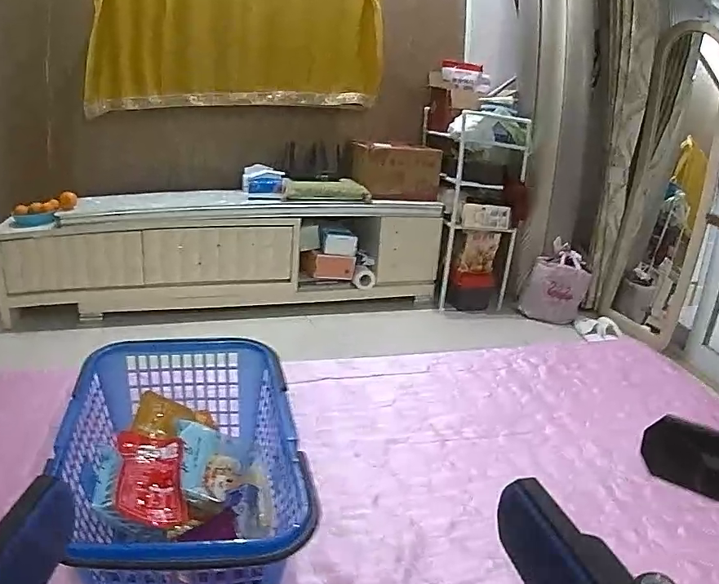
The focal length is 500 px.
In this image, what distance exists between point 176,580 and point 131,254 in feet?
5.06

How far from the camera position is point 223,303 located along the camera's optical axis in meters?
1.79

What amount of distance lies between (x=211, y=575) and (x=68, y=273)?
5.268 feet

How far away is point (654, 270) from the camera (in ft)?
8.01

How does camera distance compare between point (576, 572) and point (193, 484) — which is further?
point (193, 484)

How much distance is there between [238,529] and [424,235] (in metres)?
1.72

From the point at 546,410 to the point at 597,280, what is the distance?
1.77 meters

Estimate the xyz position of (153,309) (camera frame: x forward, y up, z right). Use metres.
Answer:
(1.704, -0.058, -0.744)

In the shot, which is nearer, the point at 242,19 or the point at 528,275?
the point at 242,19

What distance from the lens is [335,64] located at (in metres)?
1.86

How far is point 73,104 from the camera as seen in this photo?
5.376 ft

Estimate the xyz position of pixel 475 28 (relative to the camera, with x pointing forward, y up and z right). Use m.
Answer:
(2.043, 1.209, 0.570)

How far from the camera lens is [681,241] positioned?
2563 millimetres

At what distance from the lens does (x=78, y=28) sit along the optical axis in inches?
59.99

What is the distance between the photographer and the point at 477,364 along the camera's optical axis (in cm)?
73.9

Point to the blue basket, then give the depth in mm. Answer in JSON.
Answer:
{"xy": [193, 551], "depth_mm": 231}

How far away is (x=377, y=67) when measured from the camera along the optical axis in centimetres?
189.4

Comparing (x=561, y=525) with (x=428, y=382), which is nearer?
(x=561, y=525)
